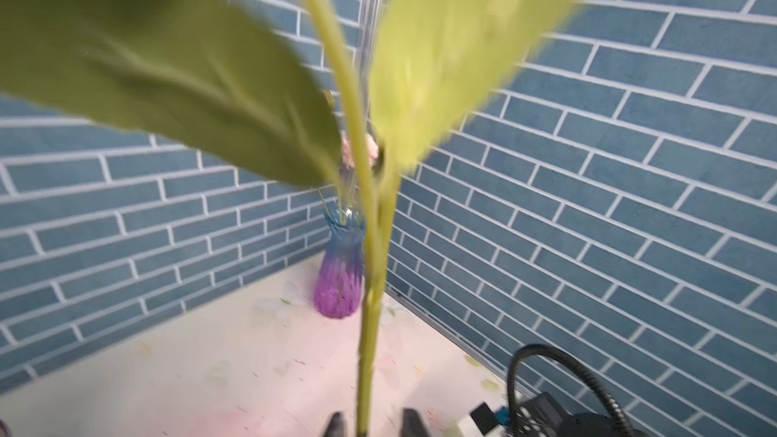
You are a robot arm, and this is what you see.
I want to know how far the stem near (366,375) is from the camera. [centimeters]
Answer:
I'd estimate 13.8 cm.
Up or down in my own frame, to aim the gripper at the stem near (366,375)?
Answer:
The gripper should go down.
